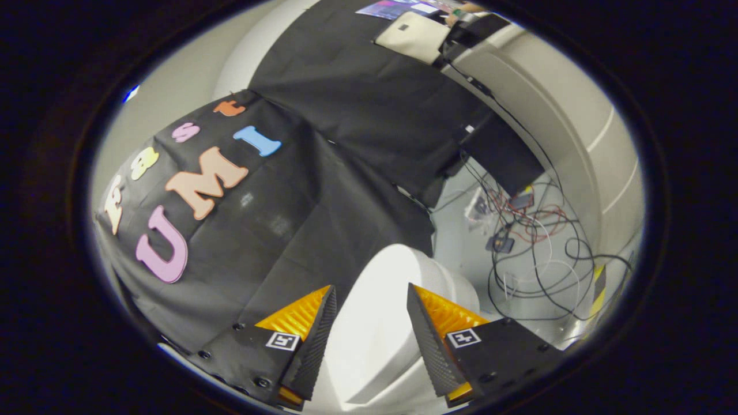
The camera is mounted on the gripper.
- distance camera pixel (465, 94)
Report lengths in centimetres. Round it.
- 81 centimetres
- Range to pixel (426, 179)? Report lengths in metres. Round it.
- 1.23 metres
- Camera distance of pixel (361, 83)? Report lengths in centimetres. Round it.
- 92 centimetres
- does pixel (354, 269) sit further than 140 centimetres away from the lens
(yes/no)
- no
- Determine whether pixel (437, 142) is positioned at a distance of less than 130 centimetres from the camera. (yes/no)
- yes
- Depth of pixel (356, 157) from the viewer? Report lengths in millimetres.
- 1156 millimetres
